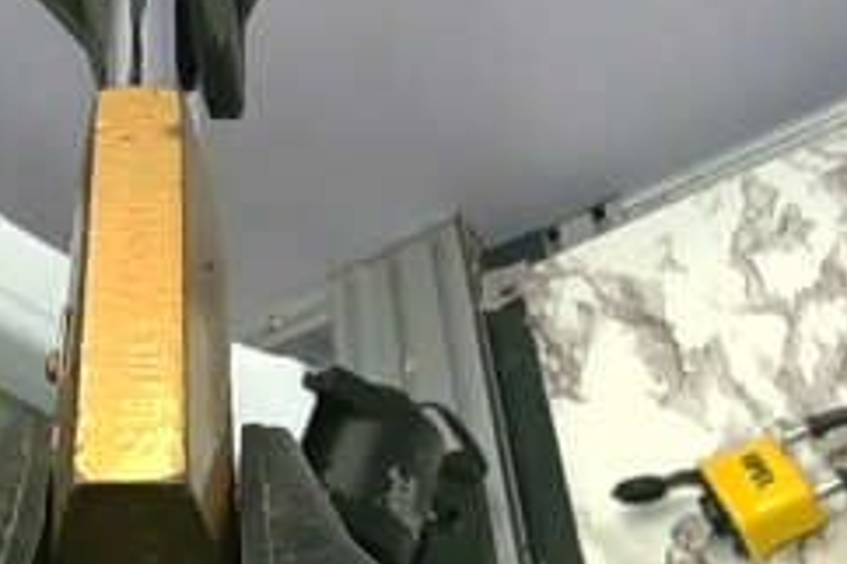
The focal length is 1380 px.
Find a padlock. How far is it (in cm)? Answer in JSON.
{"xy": [761, 502], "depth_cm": 56.4}
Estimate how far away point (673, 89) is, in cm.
79.0
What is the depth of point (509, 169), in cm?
83.2
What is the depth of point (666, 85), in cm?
78.8
